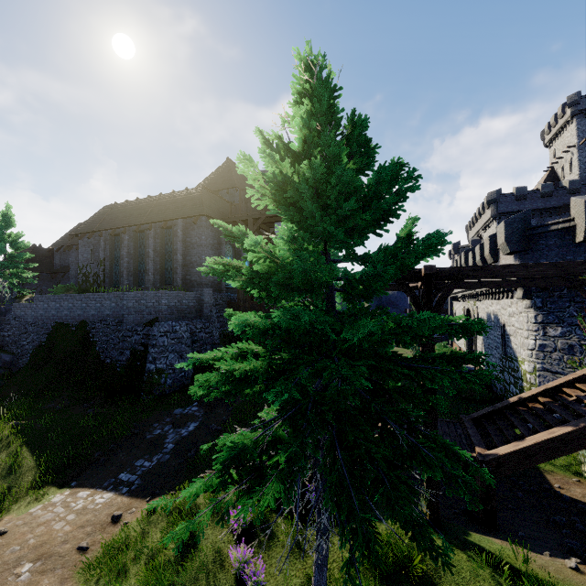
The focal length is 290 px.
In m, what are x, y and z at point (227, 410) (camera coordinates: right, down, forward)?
(-2.96, 5.31, 13.23)

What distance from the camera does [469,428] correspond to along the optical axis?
10.1m

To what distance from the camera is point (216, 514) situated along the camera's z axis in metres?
8.22

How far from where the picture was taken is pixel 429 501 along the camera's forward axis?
7504 millimetres

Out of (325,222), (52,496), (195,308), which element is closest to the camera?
(325,222)

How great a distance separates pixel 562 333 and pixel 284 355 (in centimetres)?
1711

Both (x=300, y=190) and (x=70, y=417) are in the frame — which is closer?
(x=300, y=190)

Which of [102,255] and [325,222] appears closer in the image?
[325,222]

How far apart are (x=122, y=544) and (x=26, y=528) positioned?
343 centimetres

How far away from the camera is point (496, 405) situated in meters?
10.8

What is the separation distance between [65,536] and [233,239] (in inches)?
395

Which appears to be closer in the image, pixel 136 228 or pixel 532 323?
pixel 532 323

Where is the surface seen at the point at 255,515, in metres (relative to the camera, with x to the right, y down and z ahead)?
(-1.04, 6.05, 7.98)

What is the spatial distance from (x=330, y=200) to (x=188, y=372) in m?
16.0

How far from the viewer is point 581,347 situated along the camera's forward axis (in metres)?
14.0

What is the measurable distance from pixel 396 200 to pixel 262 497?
4.28 meters

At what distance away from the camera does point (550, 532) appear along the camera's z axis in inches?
323

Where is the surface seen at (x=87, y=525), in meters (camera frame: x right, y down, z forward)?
(-6.09, 6.88, 8.69)

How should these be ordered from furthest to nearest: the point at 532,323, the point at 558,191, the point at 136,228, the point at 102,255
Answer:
1. the point at 558,191
2. the point at 102,255
3. the point at 136,228
4. the point at 532,323

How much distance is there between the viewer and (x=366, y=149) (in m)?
5.23

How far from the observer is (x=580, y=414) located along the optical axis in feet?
26.6

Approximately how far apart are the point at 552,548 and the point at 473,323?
732 centimetres

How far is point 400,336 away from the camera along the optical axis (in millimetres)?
4125
